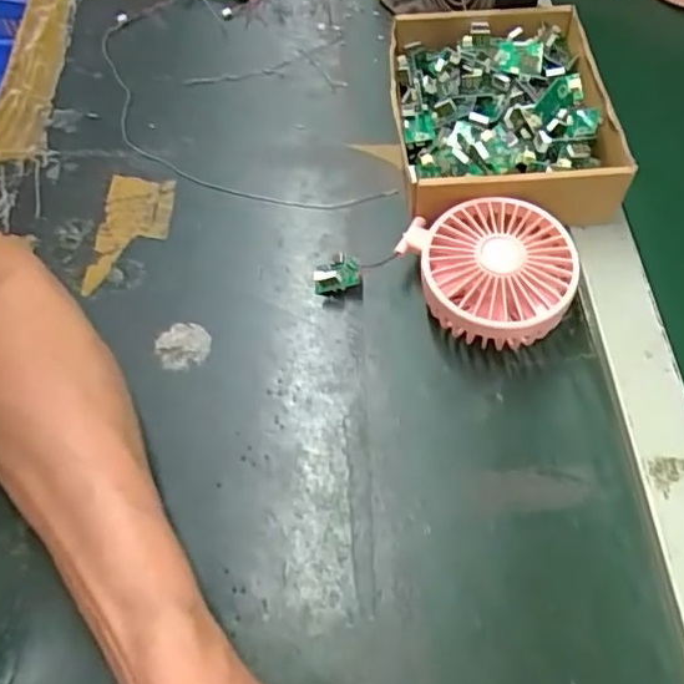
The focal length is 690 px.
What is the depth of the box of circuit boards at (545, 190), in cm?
48.0
